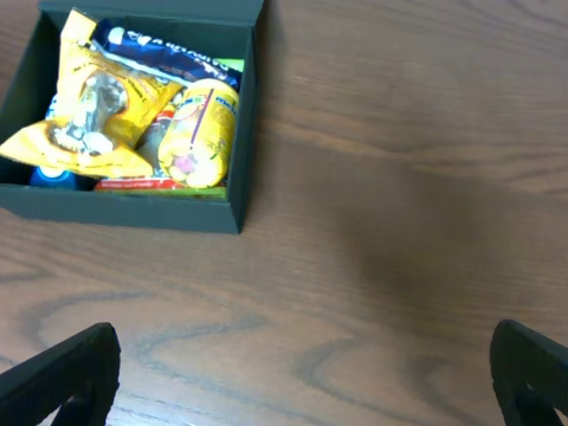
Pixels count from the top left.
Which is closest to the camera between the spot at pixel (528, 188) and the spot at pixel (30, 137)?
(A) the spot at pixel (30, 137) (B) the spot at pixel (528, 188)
(A) the spot at pixel (30, 137)

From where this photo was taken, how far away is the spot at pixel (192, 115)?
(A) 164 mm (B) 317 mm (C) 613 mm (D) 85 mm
(B) 317 mm

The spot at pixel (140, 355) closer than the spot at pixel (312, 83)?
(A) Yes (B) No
(A) Yes

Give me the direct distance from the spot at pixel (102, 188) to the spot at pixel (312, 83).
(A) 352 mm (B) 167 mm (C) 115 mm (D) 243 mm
(D) 243 mm

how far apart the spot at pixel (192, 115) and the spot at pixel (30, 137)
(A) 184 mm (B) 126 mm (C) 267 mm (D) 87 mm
(B) 126 mm

